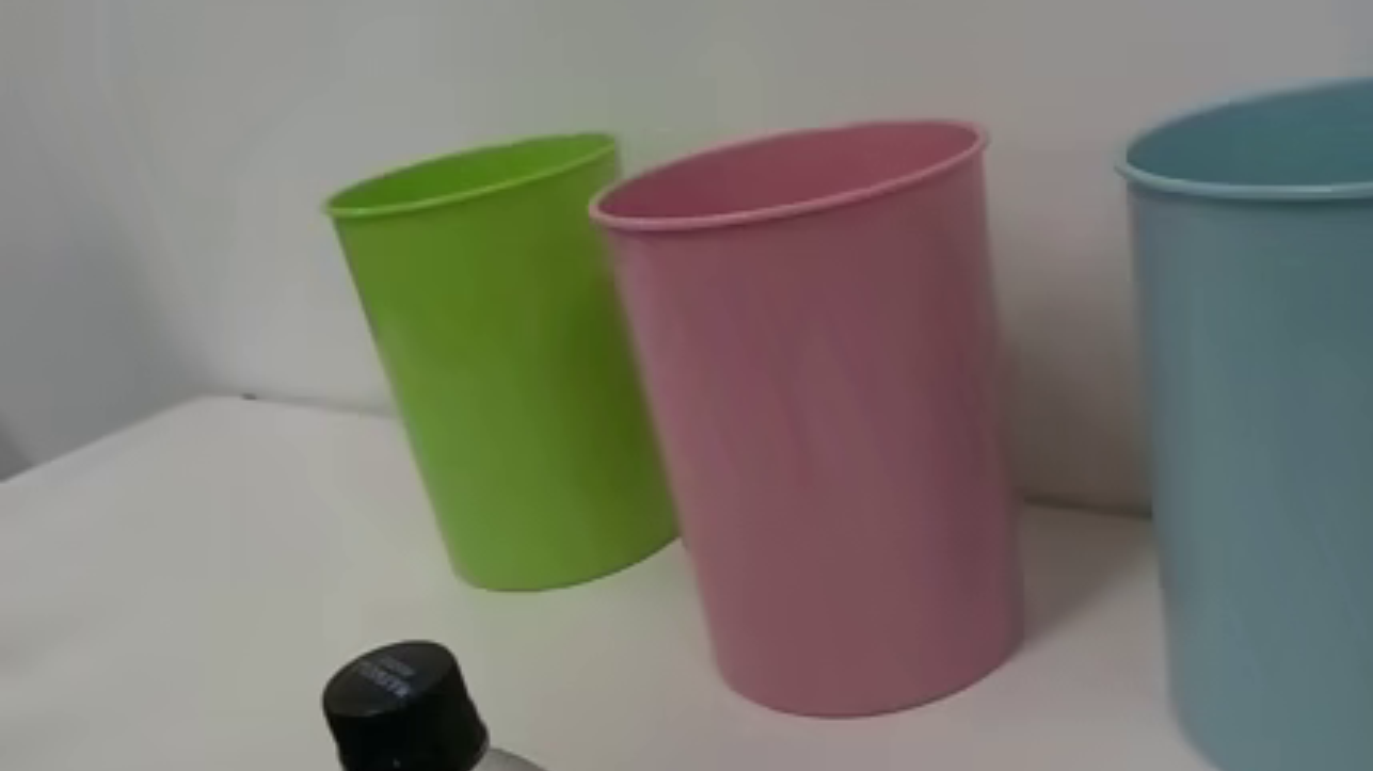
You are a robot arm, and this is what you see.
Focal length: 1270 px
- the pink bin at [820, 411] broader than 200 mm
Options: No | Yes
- No
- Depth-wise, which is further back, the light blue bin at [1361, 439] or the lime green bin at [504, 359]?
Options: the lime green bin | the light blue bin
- the lime green bin
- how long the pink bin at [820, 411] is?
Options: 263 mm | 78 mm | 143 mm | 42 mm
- 263 mm
